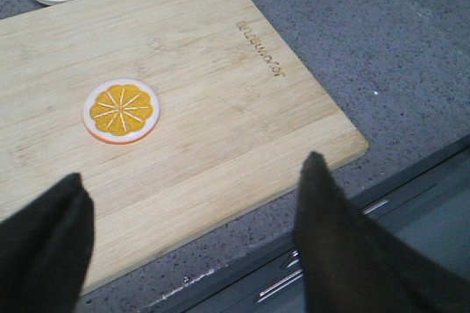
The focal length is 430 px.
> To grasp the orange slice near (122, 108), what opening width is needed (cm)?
5.6 centimeters
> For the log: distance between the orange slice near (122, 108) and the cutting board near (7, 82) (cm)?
9.2 centimeters
